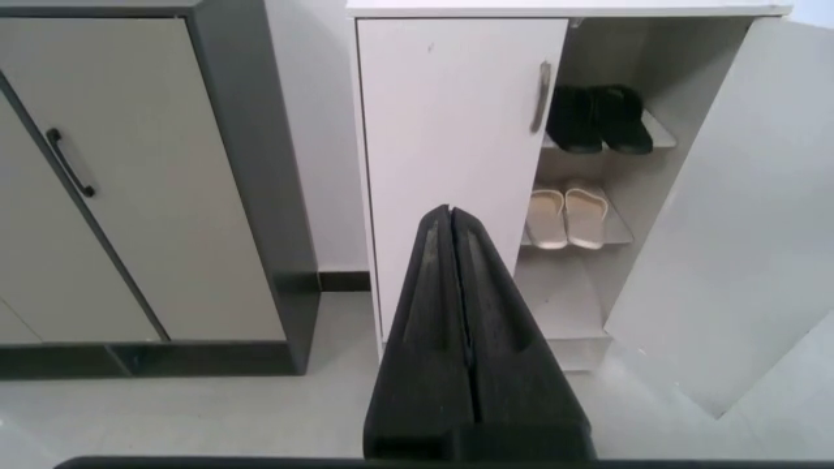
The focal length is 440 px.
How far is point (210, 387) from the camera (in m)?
0.963
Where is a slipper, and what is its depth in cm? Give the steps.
Pixel: (587, 202)
Opposite edges: (566, 215), (605, 215)
Apparent size = 605 - 566 = 39 px
Actual size ≈ 7.5 cm
Depth = focal length · actual size / apparent size = 440 · 7.5 / 39 = 84.6 cm
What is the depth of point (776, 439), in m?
0.882
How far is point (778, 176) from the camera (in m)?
0.531
